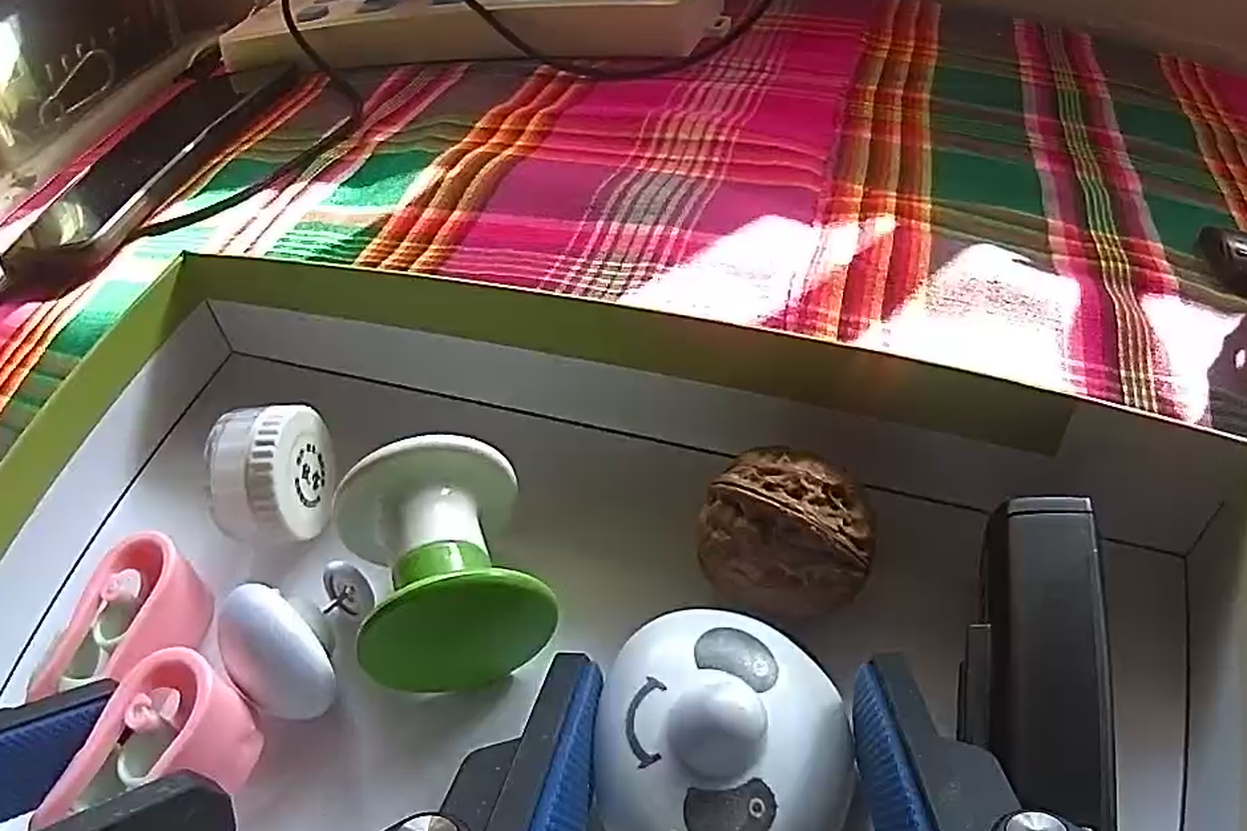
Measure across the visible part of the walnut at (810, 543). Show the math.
Physical size ≈ 2.9 cm
Edge pixels: (701, 507), (872, 564)
Size in the image = √((872 − 701)² + (564 − 507)²) = 180 px
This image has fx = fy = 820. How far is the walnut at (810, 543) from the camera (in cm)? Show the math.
Depth = focal length × physical size ÷ size in the image = 820 × 2.9 ÷ 180 = 13.2 cm
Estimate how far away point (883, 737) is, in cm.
9.9
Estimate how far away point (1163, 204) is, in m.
0.24
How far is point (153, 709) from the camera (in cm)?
10.8
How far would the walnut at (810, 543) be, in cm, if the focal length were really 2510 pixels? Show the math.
Depth = focal length × physical size ÷ size in the image = 2510 × 2.9 ÷ 180 = 40.4 cm
